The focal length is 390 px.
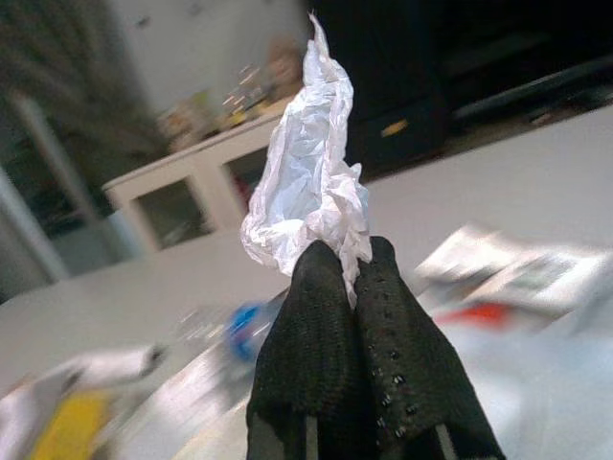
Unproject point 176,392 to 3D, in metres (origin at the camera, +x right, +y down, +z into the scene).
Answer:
(-0.098, 0.121, 0.286)

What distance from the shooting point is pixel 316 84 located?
141 millimetres

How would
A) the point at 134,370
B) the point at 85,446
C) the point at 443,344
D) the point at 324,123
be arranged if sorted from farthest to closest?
the point at 134,370 > the point at 85,446 > the point at 324,123 > the point at 443,344

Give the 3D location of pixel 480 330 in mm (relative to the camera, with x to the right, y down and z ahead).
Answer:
(97, 57, 218)

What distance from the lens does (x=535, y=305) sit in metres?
0.22

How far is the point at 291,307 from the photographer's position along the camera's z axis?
0.224 ft

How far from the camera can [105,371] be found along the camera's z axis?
1.232 feet

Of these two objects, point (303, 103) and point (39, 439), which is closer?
point (303, 103)

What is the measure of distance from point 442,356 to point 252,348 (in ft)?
0.84

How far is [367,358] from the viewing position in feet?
0.20

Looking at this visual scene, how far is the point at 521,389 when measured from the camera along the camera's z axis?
176 millimetres

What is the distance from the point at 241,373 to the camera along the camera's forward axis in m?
0.30

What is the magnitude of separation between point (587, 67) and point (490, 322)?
3.487 feet

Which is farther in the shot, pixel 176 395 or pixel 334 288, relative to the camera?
pixel 176 395

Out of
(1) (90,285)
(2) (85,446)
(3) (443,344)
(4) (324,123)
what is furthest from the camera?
(1) (90,285)

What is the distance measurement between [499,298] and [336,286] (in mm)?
205

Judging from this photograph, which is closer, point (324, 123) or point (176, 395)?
point (324, 123)

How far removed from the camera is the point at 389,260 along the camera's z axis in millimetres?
80

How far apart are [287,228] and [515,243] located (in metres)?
0.30

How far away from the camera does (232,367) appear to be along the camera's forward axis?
303 millimetres

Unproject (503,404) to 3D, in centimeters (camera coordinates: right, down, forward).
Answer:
(8.9, 8.0, 17.6)

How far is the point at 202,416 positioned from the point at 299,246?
20.6cm

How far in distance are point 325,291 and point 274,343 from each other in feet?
0.04
